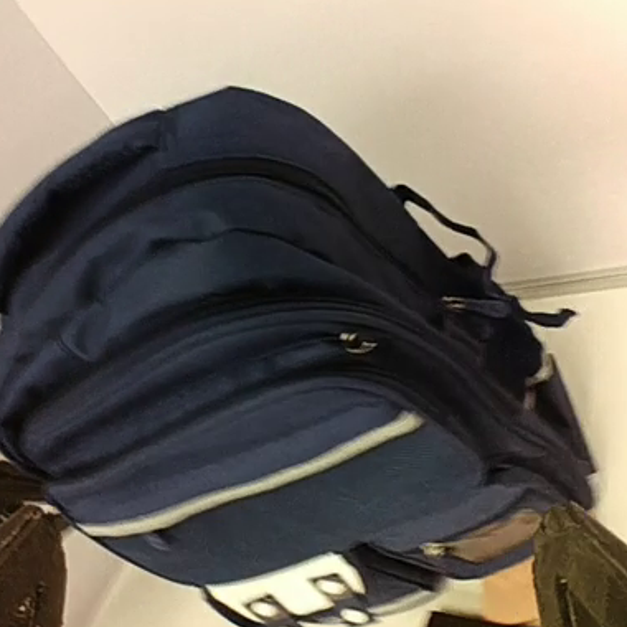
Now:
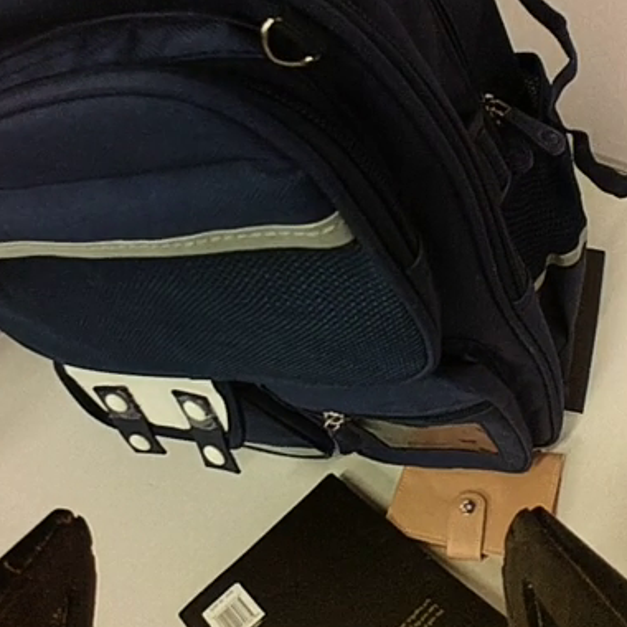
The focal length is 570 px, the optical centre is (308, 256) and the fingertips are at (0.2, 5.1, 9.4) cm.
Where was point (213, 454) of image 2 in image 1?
[355, 616]
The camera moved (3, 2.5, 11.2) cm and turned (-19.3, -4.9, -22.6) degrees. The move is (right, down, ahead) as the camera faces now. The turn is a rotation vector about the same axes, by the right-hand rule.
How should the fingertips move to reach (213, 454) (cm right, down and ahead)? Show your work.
Same point in image 1: (355, 616)
Lens distortion: too large to triangulate
Estimated depth ≈ 32.2 cm
Right of the camera ≈ -5.6 cm
Down from the camera ≈ 11.8 cm
Offset = (right, down, depth) - fingertips = (-5.6, 11.8, 32.2) - (0.2, 5.1, 9.4) = (-5.8, 6.7, 22.8) cm
If I closed now, would that point be between the fingertips? no
